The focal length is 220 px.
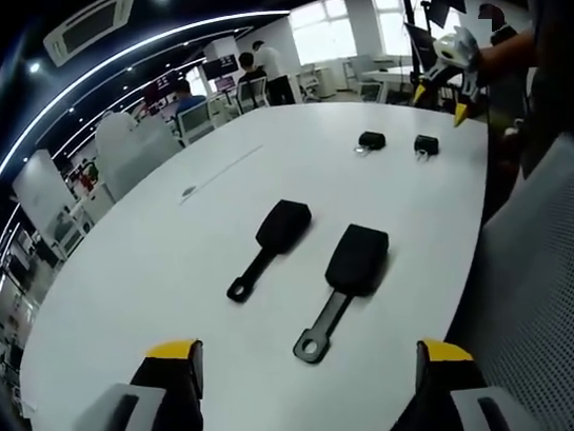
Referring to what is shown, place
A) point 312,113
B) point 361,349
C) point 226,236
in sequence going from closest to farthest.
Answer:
1. point 361,349
2. point 226,236
3. point 312,113

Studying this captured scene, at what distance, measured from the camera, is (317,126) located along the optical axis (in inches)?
24.65

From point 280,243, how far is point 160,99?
489.9cm

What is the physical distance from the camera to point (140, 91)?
3.356 metres

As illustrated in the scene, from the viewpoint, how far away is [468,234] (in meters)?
0.217

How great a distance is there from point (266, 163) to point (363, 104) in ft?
1.598

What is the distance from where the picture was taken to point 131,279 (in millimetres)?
356

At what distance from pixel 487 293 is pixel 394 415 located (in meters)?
0.158

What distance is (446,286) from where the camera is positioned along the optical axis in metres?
0.183

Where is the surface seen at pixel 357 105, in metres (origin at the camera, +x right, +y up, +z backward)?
(0.252, 0.414, -0.731)

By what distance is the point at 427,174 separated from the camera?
32.8cm

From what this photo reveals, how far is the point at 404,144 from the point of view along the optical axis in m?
0.423

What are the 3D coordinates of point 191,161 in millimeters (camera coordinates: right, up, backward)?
(-357, 203, -760)

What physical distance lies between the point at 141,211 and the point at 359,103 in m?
0.844

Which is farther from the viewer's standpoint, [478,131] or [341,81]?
[341,81]

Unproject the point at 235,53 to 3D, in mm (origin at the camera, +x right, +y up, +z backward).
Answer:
(-1147, 3386, -3658)

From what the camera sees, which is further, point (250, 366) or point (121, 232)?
point (121, 232)

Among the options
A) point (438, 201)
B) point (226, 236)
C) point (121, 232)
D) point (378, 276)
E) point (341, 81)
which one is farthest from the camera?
point (341, 81)

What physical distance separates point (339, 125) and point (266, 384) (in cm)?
62.1

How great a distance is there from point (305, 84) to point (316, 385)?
4.678m

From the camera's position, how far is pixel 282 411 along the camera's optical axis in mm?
144

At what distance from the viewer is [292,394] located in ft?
0.508

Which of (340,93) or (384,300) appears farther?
(340,93)
